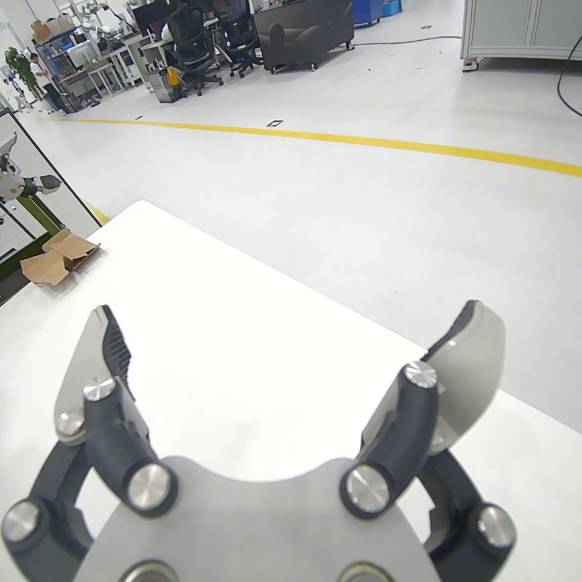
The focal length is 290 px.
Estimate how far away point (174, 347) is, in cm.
42.2
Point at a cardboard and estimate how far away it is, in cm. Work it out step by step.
Position in the image: (66, 251)
Edge pixels: (30, 279), (82, 239)
Apparent size = sqrt((82 - 30)^2 + (279 - 239)^2) = 66 px
Physical size: about 13.0 cm
Depth = focal length * physical size / apparent size = 290 * 13.0 / 66 = 57.1 cm
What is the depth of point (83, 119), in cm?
326.1
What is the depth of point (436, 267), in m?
1.126
